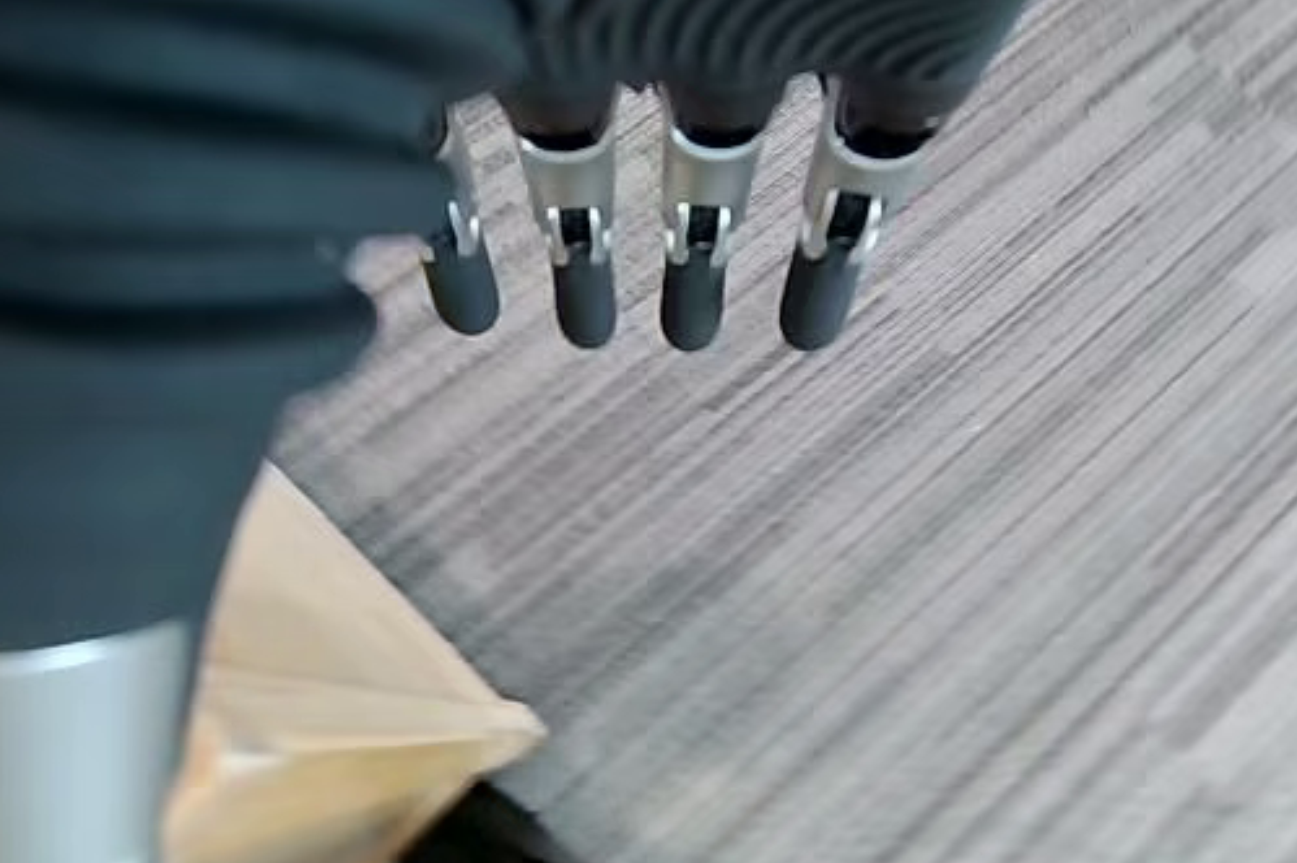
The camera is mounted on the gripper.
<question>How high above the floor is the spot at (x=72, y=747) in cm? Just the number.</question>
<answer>57.0</answer>
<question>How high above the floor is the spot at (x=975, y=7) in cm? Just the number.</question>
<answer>57.1</answer>
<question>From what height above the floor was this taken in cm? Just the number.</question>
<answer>63.4</answer>
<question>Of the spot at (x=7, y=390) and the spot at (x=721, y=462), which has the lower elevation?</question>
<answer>spot at (x=721, y=462)</answer>
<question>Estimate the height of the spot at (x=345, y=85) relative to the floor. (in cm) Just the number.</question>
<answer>58.5</answer>
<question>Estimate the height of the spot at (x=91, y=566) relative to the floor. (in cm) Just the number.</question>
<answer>57.6</answer>
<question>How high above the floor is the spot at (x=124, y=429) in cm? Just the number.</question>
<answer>58.2</answer>
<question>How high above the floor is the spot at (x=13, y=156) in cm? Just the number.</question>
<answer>59.1</answer>
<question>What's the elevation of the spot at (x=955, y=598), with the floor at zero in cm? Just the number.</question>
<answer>0.0</answer>
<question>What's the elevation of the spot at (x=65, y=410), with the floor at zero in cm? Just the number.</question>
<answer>58.4</answer>
